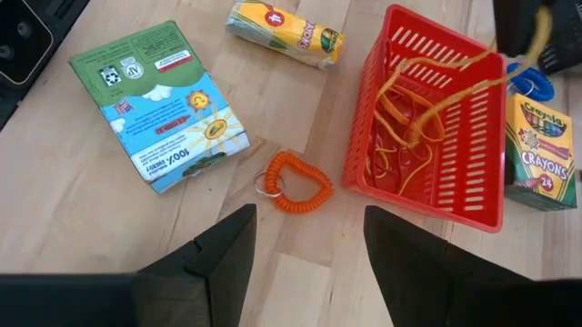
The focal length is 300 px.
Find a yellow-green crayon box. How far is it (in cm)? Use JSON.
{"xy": [540, 178], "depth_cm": 26.5}
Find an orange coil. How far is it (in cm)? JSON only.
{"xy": [285, 159], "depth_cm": 22.7}
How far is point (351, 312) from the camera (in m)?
0.220
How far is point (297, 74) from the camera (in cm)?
25.7
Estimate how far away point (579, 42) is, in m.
0.306
